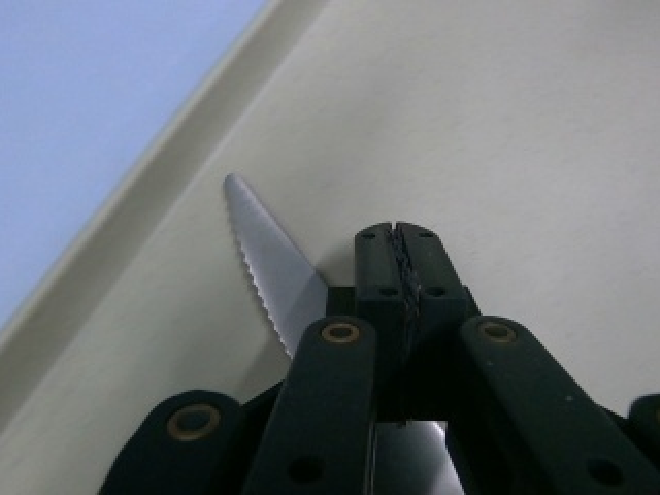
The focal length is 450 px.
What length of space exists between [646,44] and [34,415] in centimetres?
19.7

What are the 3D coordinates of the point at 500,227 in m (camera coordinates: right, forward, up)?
(0.045, 0.117, 0.005)

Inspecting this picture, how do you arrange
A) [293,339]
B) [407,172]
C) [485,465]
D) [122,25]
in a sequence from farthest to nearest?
[122,25] → [407,172] → [293,339] → [485,465]

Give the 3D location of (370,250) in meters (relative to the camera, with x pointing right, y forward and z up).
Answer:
(0.008, 0.089, -0.001)

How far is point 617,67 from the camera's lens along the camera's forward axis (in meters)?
0.13

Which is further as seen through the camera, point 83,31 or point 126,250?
point 83,31

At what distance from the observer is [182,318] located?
0.363ft

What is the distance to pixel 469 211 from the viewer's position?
0.12m

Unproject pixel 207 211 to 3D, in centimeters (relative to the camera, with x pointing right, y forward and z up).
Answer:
(-3.2, 11.8, 0.9)

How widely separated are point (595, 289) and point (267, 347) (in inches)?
3.34

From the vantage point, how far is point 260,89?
0.13 m

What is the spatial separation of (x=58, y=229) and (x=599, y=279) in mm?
144

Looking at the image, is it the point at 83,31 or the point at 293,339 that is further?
the point at 83,31

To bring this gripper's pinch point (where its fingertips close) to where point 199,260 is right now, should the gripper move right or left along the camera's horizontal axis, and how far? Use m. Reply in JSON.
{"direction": "left", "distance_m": 0.048}

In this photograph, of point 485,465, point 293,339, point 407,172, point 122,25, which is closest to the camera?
point 485,465

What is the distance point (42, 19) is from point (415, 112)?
0.393ft

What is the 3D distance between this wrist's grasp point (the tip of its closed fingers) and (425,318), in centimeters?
3.9

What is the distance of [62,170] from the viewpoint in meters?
0.13

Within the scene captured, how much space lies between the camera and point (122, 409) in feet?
0.34

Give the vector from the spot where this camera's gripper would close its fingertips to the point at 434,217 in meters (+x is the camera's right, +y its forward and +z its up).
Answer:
(0.013, 0.005, 0.016)

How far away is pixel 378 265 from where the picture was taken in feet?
0.28

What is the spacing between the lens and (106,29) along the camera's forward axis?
0.14 m

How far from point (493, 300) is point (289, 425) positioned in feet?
0.25

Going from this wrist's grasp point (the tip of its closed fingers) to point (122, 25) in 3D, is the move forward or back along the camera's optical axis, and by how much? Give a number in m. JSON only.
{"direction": "forward", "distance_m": 0.029}

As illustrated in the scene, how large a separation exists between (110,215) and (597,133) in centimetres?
13.2

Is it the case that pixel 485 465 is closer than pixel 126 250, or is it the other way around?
pixel 485 465

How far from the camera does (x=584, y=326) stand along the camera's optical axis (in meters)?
0.11
